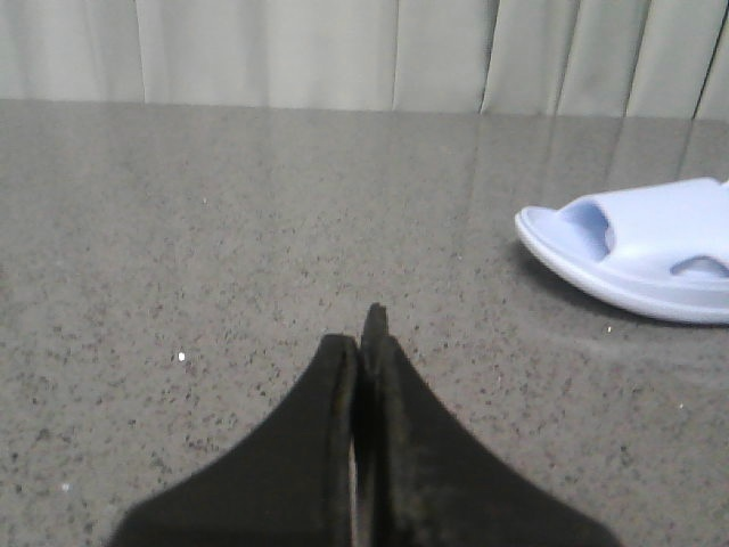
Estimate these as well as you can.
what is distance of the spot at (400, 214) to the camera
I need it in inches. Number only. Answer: 17.2
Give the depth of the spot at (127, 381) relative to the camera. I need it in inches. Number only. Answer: 10.2
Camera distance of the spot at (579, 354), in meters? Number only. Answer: 0.288
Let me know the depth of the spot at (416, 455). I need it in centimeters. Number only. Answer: 7.1
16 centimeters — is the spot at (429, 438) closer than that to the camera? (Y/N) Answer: Y
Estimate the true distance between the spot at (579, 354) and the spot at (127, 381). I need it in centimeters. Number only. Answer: 22.1
